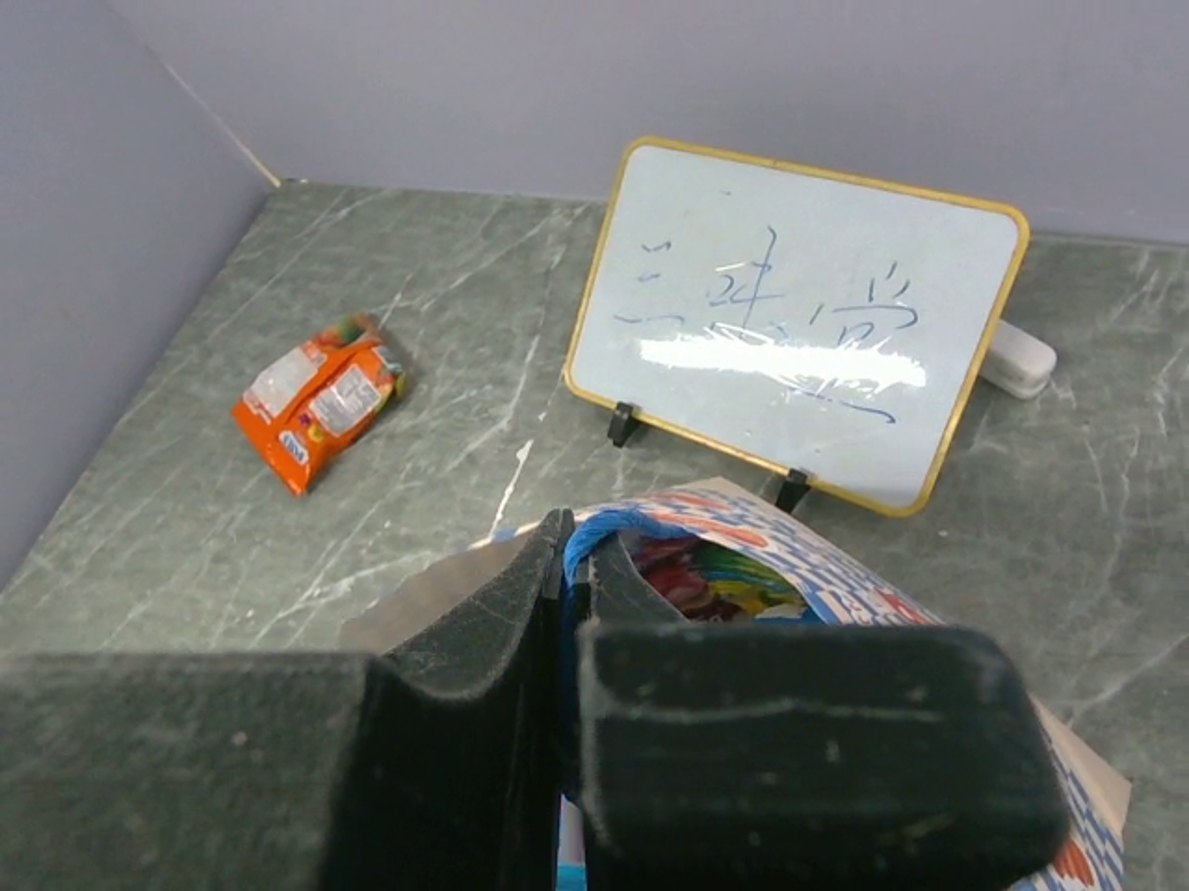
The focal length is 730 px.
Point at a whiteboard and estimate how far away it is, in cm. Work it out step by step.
Pixel: (790, 316)
Edge pixels: (600, 234), (975, 370)
Size in pixels = sqrt((975 - 600)^2 + (370 - 234)^2) = 399 px
Physical size ≈ 29.7 cm
Distance = focal length * physical size / size in pixels = 730 * 29.7 / 399 = 54.3 cm
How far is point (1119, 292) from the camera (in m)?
0.547
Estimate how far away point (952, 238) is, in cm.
46.8
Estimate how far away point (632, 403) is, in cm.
58.4
